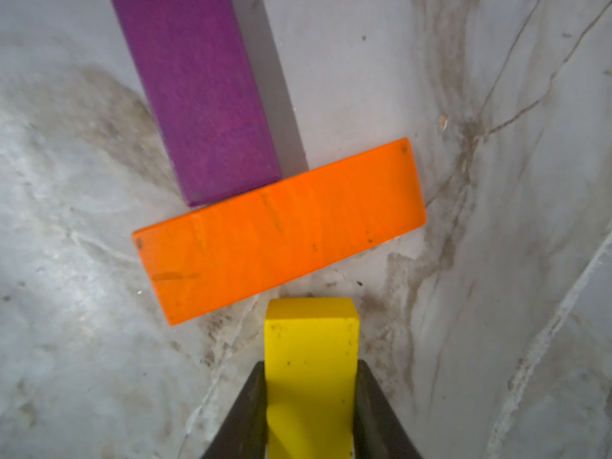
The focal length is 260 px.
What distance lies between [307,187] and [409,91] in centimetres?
5.4

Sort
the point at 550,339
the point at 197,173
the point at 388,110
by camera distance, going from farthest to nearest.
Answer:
the point at 550,339, the point at 388,110, the point at 197,173

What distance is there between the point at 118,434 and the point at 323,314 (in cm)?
8.6

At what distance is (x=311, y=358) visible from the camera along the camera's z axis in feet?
0.27

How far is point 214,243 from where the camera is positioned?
0.08 meters

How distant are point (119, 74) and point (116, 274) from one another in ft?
0.19

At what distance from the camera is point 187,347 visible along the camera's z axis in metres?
0.09

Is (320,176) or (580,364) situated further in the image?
(580,364)

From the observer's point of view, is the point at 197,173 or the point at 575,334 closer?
the point at 197,173

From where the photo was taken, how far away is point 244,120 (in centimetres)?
7.3

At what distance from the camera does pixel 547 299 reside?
0.396 ft

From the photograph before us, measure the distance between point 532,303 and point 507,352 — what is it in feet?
0.08

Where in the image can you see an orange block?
(279, 231)

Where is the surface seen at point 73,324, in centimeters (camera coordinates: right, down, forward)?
(-7.6, 2.9, 8.6)

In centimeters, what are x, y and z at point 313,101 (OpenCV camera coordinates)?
(0.3, -4.2, 8.9)

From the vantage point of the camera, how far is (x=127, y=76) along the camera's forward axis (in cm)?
7.9

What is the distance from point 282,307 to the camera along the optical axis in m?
0.09

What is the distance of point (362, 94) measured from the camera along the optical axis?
92 millimetres
